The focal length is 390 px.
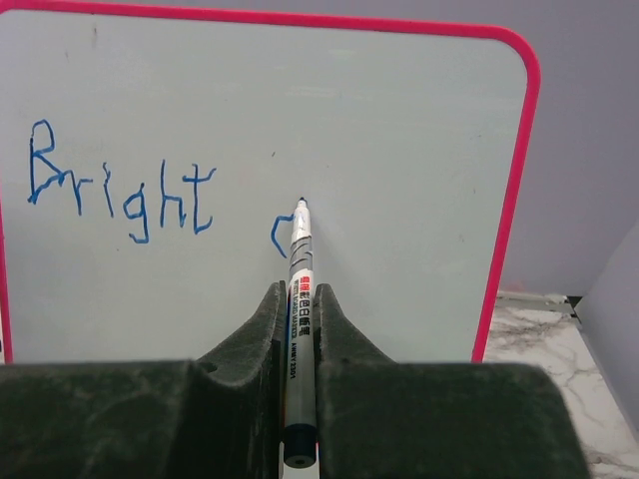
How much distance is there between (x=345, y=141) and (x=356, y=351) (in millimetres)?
126

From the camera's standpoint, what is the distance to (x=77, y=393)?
3.4cm

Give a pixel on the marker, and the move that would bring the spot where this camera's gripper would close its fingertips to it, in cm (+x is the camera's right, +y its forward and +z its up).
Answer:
[301,259], offset (-0.3, 1.0, 1.2)

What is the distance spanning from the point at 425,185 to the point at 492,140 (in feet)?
0.117

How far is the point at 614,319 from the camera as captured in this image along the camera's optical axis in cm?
55.0

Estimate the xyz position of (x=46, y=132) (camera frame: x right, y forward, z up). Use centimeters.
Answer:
(-15.2, 21.2, 6.1)

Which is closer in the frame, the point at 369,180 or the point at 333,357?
the point at 333,357

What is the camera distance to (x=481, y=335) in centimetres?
20.1

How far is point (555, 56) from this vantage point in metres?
0.411

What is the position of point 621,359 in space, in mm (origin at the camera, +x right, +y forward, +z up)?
(408, 527, -160)

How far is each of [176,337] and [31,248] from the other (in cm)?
10.2

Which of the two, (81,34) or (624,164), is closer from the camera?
(81,34)

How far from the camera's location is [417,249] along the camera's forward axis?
19.6 centimetres

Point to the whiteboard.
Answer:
[419,150]

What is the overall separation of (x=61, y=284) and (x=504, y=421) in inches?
10.48

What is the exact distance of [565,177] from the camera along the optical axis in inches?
19.59

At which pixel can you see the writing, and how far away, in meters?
(141,208), 0.214 meters

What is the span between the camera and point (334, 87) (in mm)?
184

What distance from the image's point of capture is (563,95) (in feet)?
1.429

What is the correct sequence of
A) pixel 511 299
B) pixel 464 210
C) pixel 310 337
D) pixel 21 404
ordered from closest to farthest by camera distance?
pixel 21 404 < pixel 310 337 < pixel 464 210 < pixel 511 299
